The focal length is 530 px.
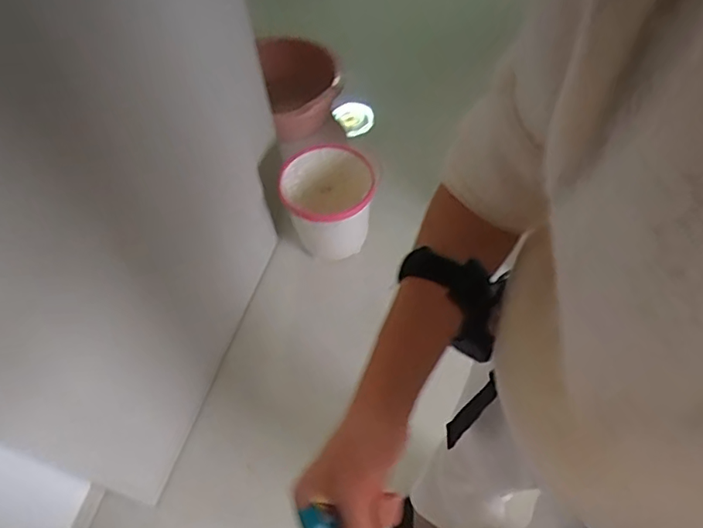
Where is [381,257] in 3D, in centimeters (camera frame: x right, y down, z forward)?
(8.7, -1.9, 154.6)

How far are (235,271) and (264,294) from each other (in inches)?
4.16

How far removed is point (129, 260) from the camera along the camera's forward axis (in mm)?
1109

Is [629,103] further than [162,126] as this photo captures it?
No

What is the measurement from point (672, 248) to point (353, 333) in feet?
4.716

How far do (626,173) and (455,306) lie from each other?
0.660 feet

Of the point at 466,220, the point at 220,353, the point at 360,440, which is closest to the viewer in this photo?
the point at 360,440

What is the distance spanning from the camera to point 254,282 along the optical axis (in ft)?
5.154

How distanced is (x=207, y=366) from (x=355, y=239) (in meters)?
0.536

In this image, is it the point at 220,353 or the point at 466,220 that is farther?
the point at 220,353

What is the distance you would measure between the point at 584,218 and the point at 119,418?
124.3 cm

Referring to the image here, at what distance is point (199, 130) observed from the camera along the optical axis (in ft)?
3.477

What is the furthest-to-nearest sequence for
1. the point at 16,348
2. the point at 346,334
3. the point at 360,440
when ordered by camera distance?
the point at 346,334 > the point at 16,348 > the point at 360,440

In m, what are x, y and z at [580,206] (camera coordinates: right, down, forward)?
(0.108, -0.027, 0.252)

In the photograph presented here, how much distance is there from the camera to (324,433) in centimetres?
162.5

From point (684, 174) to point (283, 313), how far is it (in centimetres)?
138.9

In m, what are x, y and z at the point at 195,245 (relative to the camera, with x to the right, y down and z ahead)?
(-0.379, -0.044, 1.293)

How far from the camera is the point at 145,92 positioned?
0.770 metres

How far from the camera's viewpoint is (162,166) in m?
1.033

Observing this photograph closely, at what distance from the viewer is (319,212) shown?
1.452 m

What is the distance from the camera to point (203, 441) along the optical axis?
1.450m

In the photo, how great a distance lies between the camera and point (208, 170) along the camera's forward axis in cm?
121.2

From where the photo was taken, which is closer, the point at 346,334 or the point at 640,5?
the point at 640,5
